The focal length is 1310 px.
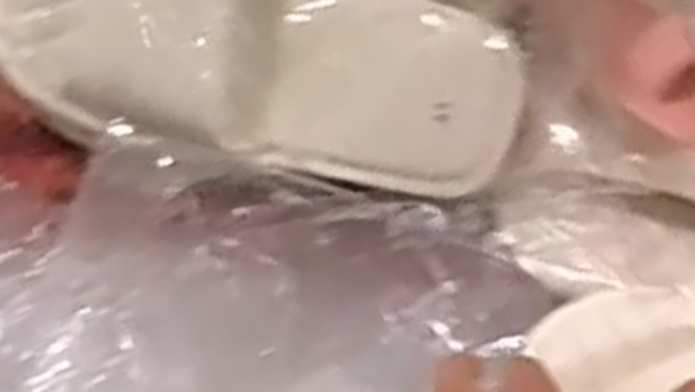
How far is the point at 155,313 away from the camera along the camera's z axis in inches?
20.93

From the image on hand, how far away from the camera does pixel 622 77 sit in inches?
21.12

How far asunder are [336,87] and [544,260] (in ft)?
0.392

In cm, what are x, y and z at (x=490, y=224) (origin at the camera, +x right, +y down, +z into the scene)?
(6.3, 1.3, 58.2)

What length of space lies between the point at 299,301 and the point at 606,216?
0.145 meters

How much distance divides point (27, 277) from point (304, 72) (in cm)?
14.5

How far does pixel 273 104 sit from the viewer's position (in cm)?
56.5

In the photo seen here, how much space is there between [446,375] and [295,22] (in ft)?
0.574

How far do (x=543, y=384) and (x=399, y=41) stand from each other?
0.554 feet

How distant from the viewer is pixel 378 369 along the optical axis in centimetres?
54.0

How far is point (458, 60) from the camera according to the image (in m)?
0.555

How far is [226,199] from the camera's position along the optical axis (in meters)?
0.557

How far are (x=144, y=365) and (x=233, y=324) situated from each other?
0.040 metres

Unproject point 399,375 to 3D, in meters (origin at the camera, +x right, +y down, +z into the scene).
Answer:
(0.021, 0.073, 0.541)

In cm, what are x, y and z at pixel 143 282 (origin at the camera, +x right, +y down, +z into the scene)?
(-8.4, 3.5, 53.6)

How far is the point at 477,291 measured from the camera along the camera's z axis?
57.2 cm

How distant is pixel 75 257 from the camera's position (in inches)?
21.11

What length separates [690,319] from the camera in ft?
1.822
